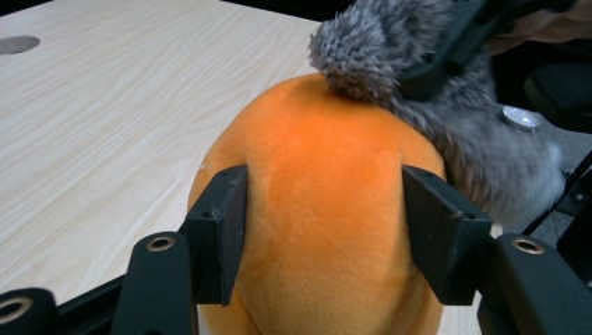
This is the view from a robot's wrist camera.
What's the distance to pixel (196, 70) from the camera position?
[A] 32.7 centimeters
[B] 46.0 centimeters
A
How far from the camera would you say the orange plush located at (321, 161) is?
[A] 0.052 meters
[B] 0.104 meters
B
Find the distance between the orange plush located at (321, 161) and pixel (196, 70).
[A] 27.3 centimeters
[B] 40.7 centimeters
A
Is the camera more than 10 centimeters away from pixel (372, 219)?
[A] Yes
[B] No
B
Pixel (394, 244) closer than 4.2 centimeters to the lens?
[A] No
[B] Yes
A
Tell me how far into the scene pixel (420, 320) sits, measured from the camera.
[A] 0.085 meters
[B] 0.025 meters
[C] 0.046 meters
A
